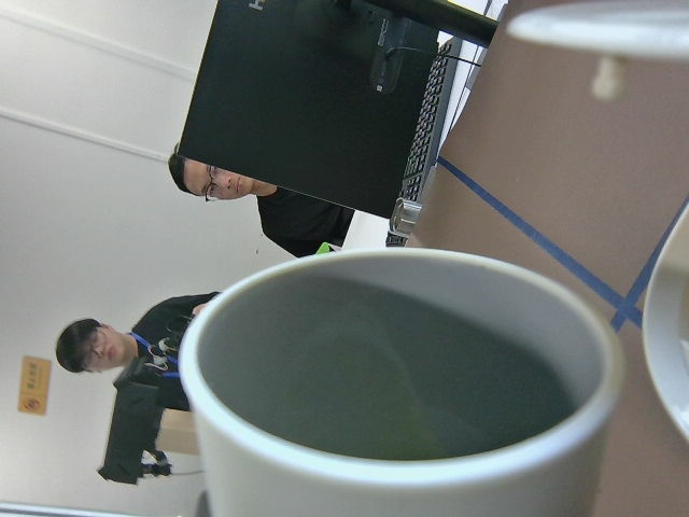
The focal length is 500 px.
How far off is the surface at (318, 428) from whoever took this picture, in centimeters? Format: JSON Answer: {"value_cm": 15}
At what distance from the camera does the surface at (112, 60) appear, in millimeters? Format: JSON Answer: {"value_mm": 2247}
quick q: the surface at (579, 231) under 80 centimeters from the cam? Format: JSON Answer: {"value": true}
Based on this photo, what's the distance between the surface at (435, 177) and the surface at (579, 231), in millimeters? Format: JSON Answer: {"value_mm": 320}
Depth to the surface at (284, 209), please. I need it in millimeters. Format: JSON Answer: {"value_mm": 1633}
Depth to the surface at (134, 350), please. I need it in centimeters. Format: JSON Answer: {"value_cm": 189}
